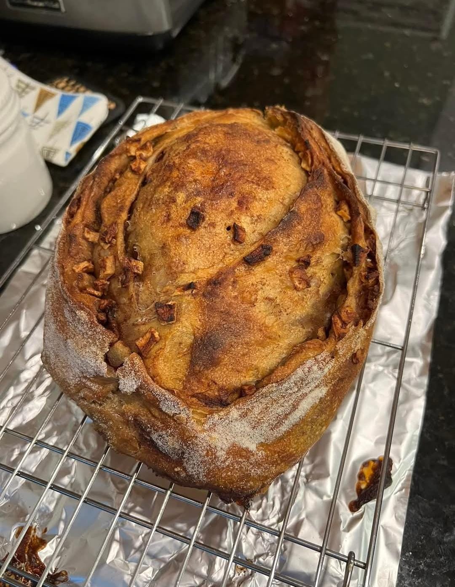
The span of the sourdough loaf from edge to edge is 178 mm.
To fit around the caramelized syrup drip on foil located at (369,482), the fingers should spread 19 mm.
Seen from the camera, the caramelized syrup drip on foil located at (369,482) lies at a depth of 399 mm.
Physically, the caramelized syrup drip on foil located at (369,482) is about 39 mm in length.
